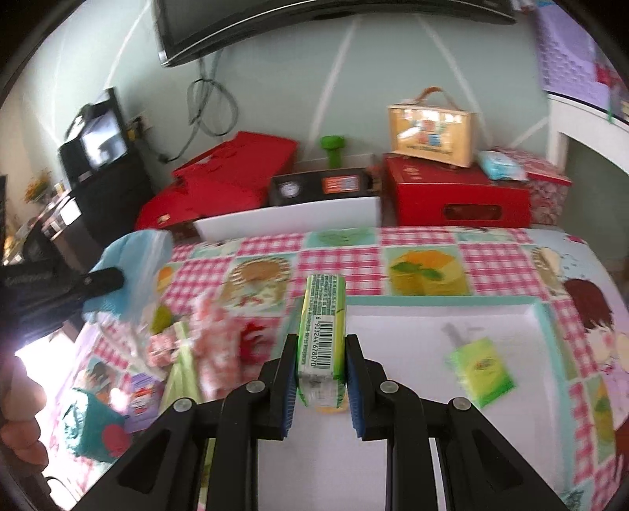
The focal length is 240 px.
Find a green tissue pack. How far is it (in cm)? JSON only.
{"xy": [321, 326], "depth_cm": 10.8}
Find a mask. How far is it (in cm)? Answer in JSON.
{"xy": [134, 271], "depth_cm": 14.3}
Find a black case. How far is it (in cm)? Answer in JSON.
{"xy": [319, 187], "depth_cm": 42.2}
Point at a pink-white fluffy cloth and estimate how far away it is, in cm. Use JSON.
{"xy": [214, 346], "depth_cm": 22.3}
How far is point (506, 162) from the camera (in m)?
0.376
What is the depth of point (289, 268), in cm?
35.6
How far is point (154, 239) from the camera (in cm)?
16.4
